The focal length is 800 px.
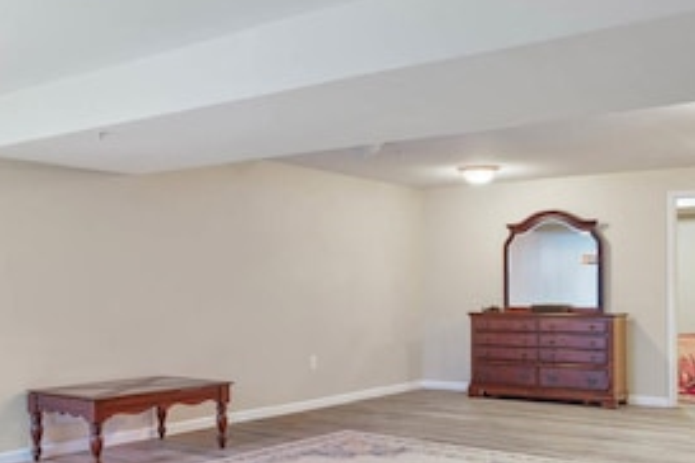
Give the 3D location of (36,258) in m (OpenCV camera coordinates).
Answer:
(-2.13, 0.20, 5.46)

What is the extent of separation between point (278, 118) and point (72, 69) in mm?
1193

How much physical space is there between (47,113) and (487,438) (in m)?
3.75

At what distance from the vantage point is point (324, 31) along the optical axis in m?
3.57

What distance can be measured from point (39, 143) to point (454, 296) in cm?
529

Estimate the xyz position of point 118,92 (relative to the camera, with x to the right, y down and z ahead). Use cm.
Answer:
(-122, -72, 435)

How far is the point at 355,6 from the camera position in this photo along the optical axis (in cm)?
348

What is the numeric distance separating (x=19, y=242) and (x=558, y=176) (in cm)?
526

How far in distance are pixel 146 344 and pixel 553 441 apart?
3.18 meters

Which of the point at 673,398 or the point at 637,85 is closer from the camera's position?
the point at 637,85

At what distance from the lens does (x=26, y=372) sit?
5.32 metres

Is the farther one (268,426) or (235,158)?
(268,426)

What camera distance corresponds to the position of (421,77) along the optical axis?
350 centimetres

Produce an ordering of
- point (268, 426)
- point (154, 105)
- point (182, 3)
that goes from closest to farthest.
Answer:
1. point (182, 3)
2. point (154, 105)
3. point (268, 426)

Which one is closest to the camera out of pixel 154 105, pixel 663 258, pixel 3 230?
pixel 154 105

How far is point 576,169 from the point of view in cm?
770

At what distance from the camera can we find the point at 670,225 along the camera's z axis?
7696 mm

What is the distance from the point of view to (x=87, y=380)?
18.7ft

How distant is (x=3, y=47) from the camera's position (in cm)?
402

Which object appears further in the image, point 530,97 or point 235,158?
point 235,158

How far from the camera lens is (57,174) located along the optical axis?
5.67 m

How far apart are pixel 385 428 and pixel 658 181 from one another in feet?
12.0

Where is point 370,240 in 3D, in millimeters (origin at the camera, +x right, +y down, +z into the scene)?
(243, 119, 8502)
